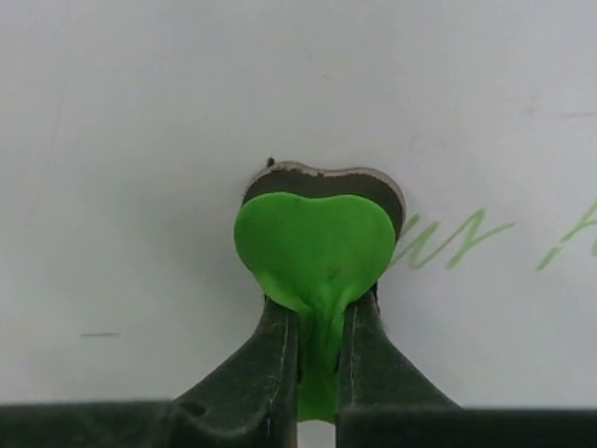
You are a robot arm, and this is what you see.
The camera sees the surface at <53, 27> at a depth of 12.3 cm.
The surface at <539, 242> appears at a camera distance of 15.2 cm.
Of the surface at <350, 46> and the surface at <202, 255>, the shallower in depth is the surface at <350, 46>.
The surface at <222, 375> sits 8.7 cm from the camera.
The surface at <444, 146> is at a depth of 13.6 cm.
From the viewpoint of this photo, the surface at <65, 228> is 15.2 cm away.
